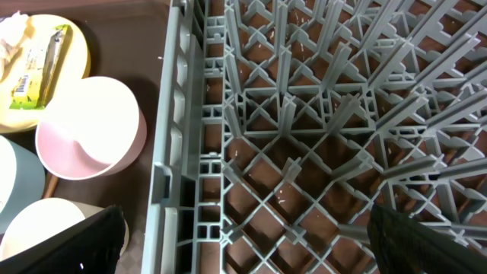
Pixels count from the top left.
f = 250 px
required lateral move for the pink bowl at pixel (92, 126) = left
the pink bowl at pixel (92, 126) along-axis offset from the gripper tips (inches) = 8.5
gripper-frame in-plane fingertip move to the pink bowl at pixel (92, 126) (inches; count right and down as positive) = (-7.5, 1.9)
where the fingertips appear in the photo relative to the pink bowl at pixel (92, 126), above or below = below
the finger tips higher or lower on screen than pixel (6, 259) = higher
